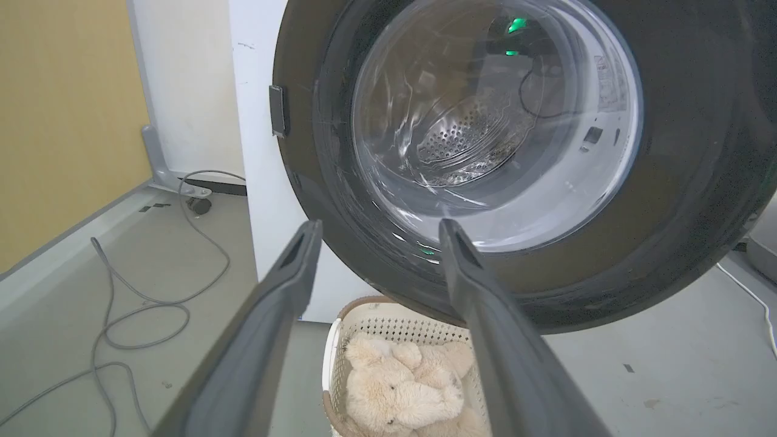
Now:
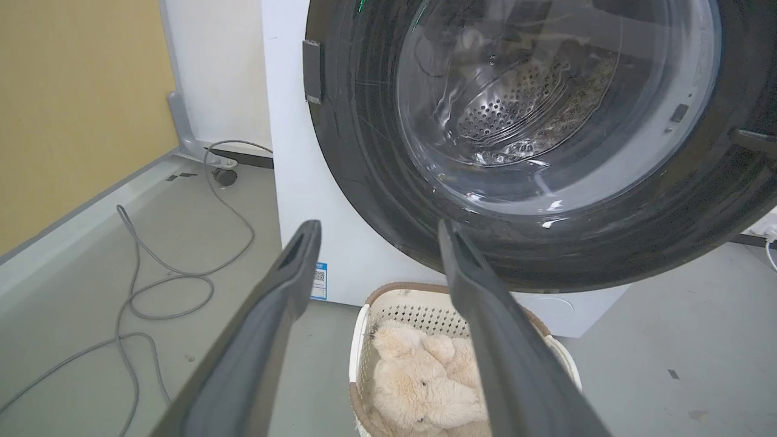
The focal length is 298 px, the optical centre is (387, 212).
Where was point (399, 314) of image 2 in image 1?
[371, 328]
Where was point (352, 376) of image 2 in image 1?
[326, 386]
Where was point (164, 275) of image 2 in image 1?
[139, 305]
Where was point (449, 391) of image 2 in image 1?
[416, 393]
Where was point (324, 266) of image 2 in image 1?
hidden
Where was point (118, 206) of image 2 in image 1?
[92, 238]
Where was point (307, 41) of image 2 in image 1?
[272, 86]
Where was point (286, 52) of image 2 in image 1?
[255, 95]
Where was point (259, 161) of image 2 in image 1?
[233, 189]
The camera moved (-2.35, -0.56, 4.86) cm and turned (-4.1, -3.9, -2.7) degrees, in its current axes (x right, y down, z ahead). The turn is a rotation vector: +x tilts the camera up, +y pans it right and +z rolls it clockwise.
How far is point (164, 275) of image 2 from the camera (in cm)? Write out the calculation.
In image 1: (139, 305)
Lens distortion: too large to triangulate
Depth ~ 66.1 cm
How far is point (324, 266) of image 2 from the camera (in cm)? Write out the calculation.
In image 1: hidden, so can't triangulate
Depth ~ 54.7 cm
